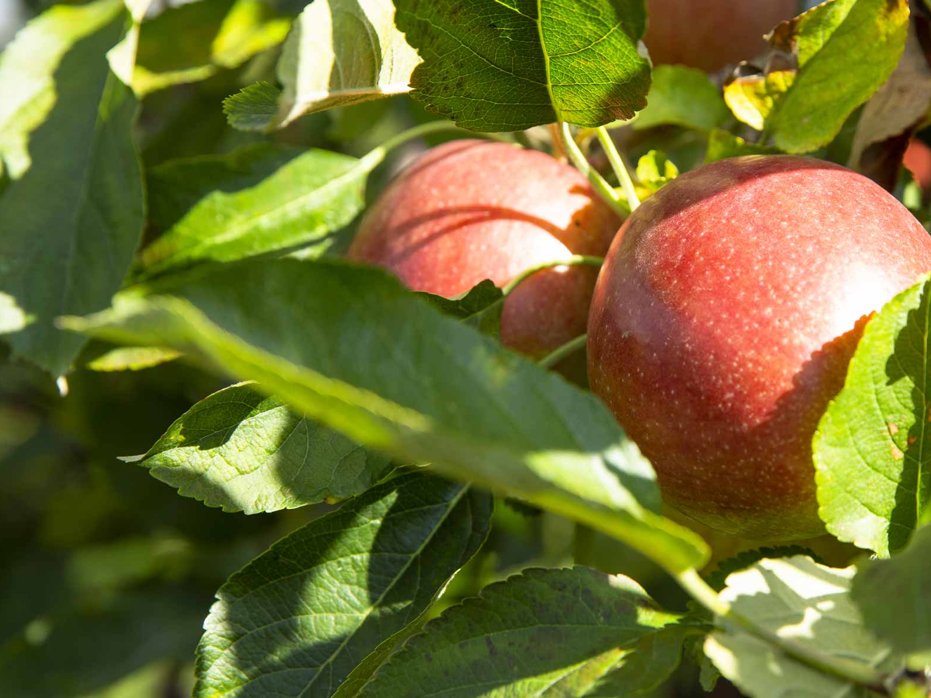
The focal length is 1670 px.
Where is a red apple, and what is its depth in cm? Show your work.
Location: (746, 327)
Edges: (675, 510), (811, 159)
Apparent size = sqrt((811 - 675)^2 + (510 - 159)^2) = 376 px
Real size: about 7.5 cm
Distance = focal length * real size / apparent size = 1670 * 7.5 / 376 = 33.3 cm
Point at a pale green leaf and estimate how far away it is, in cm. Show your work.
Location: (409, 387)
Edges: (121, 295), (705, 546)
Apparent size = sqrt((705 - 121)^2 + (546 - 295)^2) = 636 px
Real size: about 10.2 cm
Distance = focal length * real size / apparent size = 1670 * 10.2 / 636 = 26.8 cm
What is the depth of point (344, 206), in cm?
47.1
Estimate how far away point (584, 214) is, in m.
0.408
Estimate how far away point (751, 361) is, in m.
0.324
